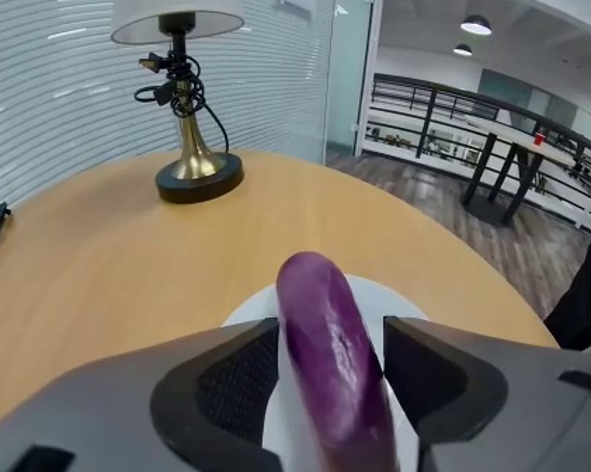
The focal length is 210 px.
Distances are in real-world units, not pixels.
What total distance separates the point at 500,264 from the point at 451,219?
52.6 cm

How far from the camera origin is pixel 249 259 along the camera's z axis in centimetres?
19.9

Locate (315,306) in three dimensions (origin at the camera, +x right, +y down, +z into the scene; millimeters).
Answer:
(9, 34, 101)

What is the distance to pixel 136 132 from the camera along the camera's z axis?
1.788 feet

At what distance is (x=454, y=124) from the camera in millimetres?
1960

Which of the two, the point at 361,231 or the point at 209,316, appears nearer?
the point at 209,316

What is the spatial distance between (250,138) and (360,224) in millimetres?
899

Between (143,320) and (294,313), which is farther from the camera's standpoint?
(143,320)

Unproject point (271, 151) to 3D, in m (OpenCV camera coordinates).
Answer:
(-0.140, -0.463, 1.121)

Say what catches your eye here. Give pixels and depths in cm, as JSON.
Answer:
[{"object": "small white plate", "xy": [393, 299], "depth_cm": 14.7}, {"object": "white-shaded lamp", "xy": [178, 63], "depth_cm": 20.1}, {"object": "purple eggplant", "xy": [331, 372], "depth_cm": 8.3}]

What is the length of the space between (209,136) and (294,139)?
0.616 metres

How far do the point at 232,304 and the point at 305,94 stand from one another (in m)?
1.347

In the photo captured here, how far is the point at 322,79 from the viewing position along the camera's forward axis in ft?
3.976

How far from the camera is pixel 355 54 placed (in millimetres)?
1556

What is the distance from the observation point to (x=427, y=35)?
2.414 m

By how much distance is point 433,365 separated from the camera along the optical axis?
0.193 feet

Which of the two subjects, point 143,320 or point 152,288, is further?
point 152,288

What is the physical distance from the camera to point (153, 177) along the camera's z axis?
1.102 ft
